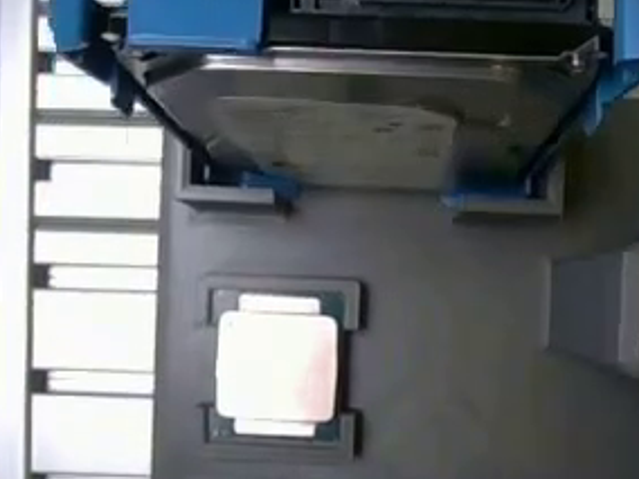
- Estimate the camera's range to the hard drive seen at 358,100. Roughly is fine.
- 8 inches
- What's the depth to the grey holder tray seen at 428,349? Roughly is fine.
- 13 inches
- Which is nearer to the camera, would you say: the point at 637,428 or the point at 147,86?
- the point at 147,86
